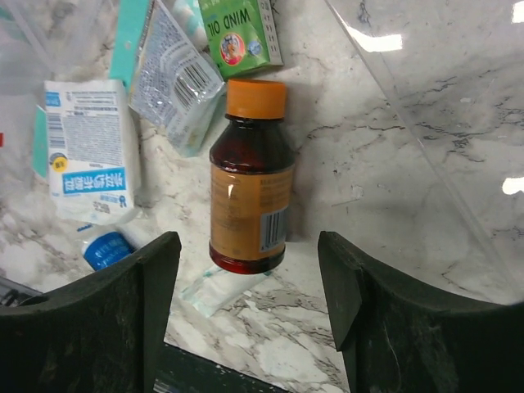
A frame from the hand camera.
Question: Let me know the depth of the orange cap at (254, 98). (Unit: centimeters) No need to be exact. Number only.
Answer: 15

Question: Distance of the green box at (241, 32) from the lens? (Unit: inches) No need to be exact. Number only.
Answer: 6

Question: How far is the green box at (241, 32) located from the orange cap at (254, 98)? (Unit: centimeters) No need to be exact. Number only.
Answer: 4

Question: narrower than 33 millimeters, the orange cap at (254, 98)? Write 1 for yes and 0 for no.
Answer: 1

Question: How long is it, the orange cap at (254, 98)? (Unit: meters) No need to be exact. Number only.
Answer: 0.03

